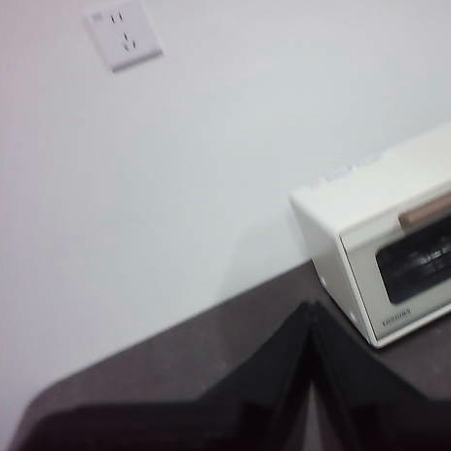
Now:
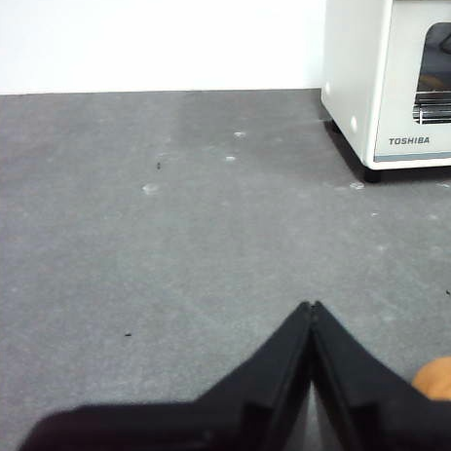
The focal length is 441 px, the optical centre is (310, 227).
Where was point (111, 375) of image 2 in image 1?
out of view
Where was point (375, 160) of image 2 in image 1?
[377, 339]
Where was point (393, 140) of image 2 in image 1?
[384, 322]
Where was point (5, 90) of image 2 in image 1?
[89, 364]
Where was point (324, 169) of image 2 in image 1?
hidden
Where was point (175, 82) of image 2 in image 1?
[209, 302]
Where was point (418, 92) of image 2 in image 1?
[386, 288]
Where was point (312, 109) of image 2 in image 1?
[317, 285]
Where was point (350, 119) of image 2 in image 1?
[349, 312]
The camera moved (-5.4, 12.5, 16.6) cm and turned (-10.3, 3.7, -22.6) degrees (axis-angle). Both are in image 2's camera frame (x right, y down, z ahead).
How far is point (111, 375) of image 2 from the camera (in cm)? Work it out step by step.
In image 1: out of view, so can't triangulate
Estimated depth ≈ 25.6 cm
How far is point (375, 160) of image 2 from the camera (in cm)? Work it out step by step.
In image 1: (377, 339)
Lens distortion: small
With the camera's turn undone = (377, 339) rotated by (10.3, -3.7, 22.6) degrees = (316, 270)
Shift in y = 270 - 160 = 110 px
Pixels from centre = 270 - 227 = 43 px
Depth = (focal length · move down - pixels from centre · move ahead) / shift = (441 · 12.5 - 43 · 16.6) / 110 = (5512.5 - 713.8) / 110 = 4798.7 / 110 = 43.6 cm
